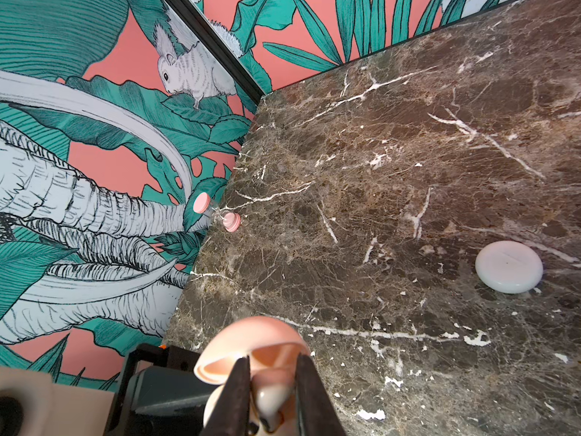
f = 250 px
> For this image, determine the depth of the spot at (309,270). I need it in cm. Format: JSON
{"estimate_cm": 41.5}
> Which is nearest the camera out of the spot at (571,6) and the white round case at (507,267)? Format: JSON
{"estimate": "white round case at (507,267)"}
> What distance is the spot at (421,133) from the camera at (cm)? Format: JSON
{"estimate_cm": 40.4}
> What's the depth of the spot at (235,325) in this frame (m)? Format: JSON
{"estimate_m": 0.106}
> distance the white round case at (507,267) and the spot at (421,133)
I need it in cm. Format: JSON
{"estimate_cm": 21.6}
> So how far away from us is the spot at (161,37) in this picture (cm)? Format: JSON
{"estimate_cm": 57.2}
